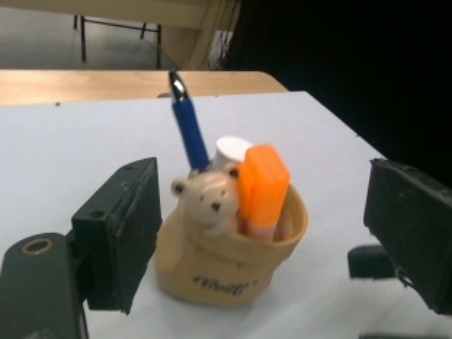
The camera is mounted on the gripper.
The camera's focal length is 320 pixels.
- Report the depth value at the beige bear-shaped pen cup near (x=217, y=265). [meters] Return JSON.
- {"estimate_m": 0.178}
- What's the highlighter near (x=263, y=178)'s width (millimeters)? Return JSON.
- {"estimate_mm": 22}
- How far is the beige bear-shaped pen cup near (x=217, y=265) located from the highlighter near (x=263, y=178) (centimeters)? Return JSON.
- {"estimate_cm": 6.5}
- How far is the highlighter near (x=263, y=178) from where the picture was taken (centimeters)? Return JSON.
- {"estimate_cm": 14.4}
